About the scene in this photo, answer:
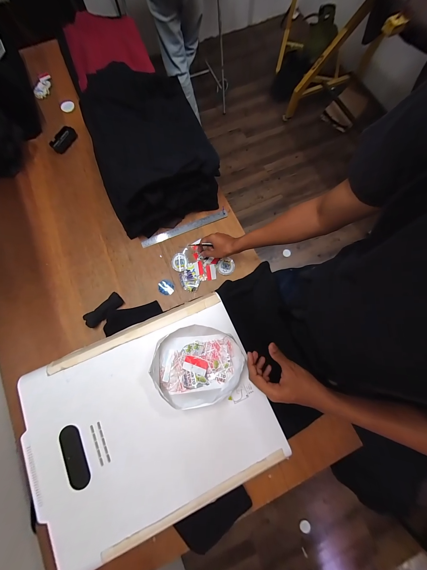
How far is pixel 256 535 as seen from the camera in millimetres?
1177

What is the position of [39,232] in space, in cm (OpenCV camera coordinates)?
(-63.5, -19.0, 74.6)

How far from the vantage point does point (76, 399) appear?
0.46m

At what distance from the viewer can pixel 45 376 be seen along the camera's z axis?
18.47 inches

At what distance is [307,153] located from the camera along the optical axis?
178.5cm

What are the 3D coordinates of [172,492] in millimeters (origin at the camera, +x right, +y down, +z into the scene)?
(-85, 428, 422)

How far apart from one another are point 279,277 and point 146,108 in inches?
30.10

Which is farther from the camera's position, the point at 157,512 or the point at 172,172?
the point at 172,172

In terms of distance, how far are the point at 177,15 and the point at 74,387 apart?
1862mm

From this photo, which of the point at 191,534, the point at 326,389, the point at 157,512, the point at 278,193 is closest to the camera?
the point at 326,389

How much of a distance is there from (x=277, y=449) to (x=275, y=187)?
175.4 centimetres

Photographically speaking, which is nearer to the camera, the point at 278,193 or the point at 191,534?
the point at 191,534

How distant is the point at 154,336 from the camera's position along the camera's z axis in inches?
19.36

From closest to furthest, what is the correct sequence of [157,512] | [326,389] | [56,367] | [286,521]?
[326,389] → [157,512] → [56,367] → [286,521]

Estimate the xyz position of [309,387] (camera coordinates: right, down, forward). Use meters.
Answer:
(0.173, 0.184, 0.368)

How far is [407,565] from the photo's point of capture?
1.10 meters

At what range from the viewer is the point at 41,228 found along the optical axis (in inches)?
29.60

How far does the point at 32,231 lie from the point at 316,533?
2.08m

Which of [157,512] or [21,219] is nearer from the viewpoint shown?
[157,512]

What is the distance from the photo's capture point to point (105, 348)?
484 millimetres

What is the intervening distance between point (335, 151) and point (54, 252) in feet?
7.19

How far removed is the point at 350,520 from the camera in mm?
1189

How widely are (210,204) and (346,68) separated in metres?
2.18
